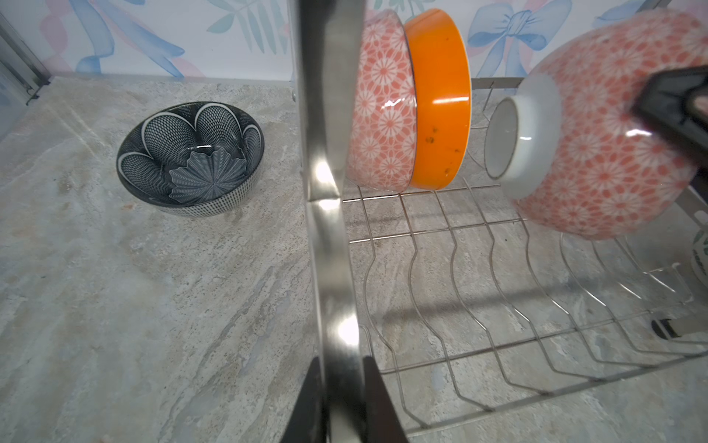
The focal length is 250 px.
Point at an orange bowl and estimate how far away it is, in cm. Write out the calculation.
Location: (438, 54)
Endpoints: (416, 99), (471, 98)
Size in pixels = sqrt((471 - 416)^2 + (99 - 98)^2) = 55 px
Real size: about 3.1 cm
Distance = focal length * real size / size in pixels = 250 * 3.1 / 55 = 14.1 cm
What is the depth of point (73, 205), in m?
0.240
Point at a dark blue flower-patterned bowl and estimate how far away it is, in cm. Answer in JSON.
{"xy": [190, 155], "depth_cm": 25.2}
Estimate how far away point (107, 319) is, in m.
0.195
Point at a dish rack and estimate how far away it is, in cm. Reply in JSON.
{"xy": [507, 312], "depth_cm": 22.8}
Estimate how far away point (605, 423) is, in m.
0.192
